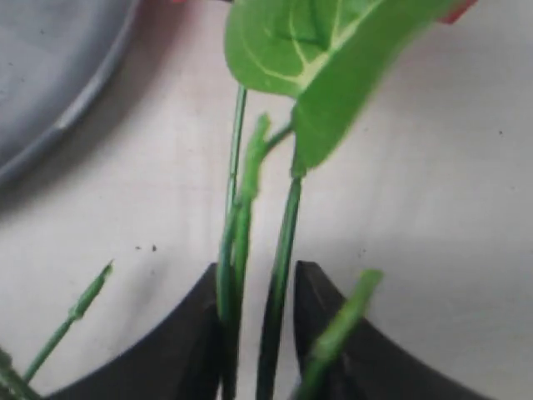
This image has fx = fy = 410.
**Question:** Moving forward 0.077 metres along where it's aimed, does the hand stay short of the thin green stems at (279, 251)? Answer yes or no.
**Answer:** no

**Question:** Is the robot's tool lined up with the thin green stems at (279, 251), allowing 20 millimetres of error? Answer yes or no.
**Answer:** yes

